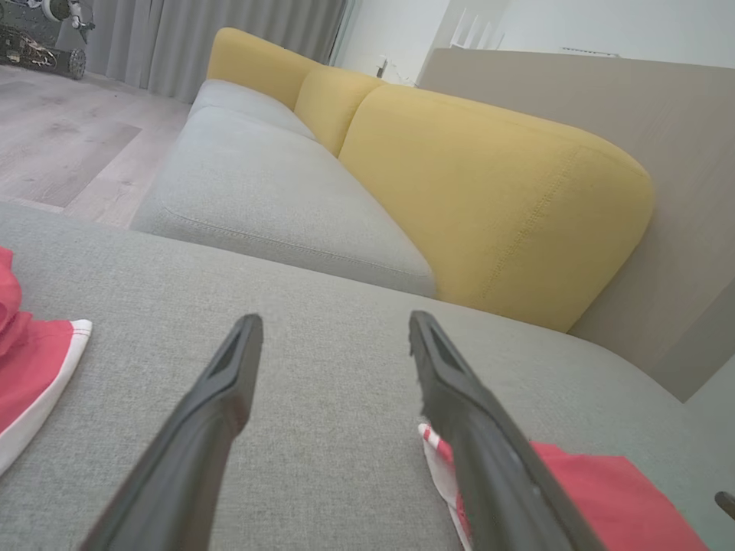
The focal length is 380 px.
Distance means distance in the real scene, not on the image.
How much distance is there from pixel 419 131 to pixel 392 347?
84.9 centimetres

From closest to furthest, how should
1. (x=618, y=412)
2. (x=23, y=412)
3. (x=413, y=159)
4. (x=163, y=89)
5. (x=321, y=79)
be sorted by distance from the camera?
(x=23, y=412), (x=618, y=412), (x=413, y=159), (x=321, y=79), (x=163, y=89)

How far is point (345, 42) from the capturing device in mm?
2965

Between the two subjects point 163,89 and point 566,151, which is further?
point 163,89

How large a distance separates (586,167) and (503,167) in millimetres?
141

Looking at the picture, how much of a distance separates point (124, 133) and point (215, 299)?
2005mm

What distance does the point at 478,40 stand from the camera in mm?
1750

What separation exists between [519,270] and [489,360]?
0.352m

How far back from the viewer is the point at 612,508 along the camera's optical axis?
9.79 inches

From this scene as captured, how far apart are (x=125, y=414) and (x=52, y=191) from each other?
1244mm

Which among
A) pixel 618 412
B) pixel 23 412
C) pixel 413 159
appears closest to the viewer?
pixel 23 412

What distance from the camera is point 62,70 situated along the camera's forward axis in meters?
2.322

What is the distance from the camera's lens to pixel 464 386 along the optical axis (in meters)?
0.078

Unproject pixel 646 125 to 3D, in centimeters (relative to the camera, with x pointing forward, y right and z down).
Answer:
(85.2, 60.0, -32.4)

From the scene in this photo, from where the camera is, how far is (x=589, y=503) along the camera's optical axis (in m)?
0.247

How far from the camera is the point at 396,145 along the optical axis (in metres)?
1.160

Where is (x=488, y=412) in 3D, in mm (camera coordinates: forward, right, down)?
(72, 23, 26)

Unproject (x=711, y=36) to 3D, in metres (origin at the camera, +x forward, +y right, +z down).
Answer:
(1.013, 0.893, -0.622)

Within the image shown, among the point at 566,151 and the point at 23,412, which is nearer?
the point at 23,412

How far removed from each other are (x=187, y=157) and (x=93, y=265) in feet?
1.700

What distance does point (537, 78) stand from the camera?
117.0 cm

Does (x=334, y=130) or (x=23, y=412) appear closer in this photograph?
(x=23, y=412)

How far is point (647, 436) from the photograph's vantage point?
42.2 cm
